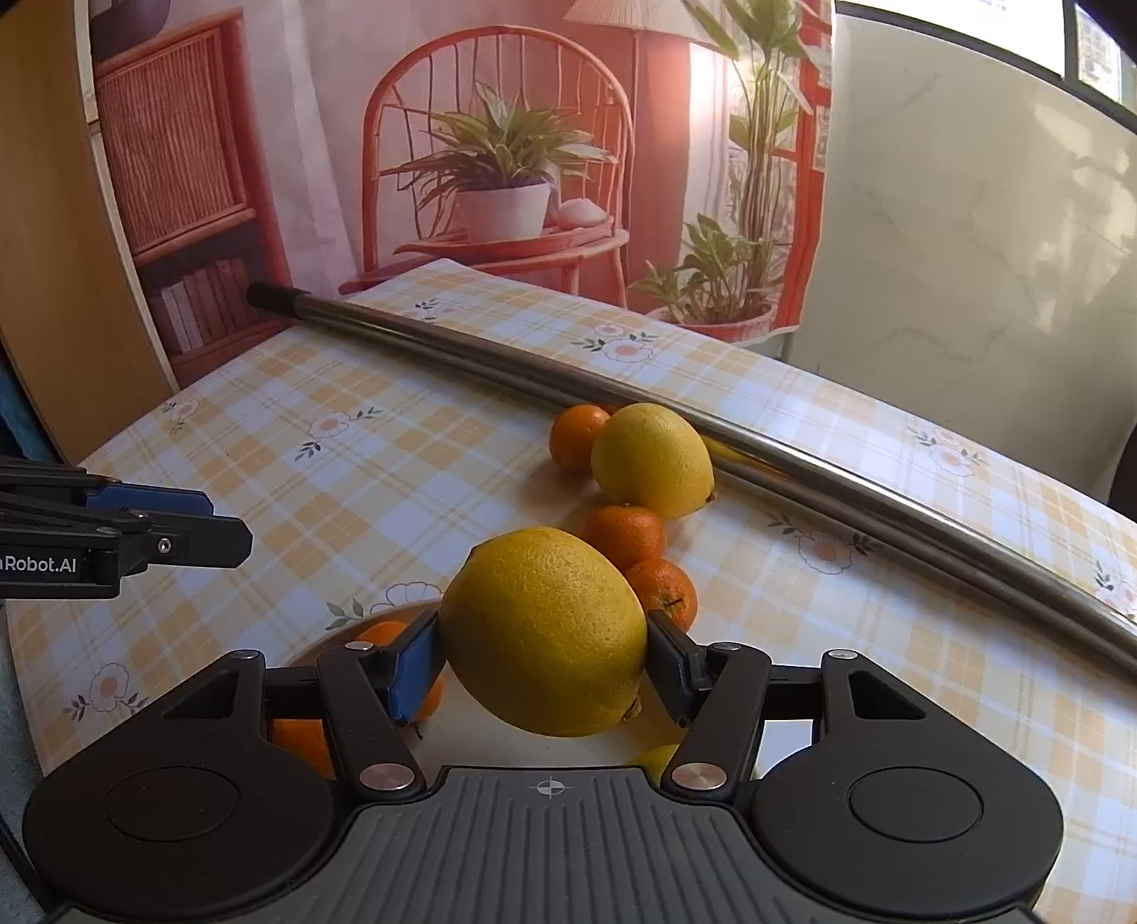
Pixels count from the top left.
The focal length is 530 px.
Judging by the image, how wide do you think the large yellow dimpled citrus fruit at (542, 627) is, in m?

0.051 m

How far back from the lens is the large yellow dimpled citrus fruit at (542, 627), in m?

0.113 m

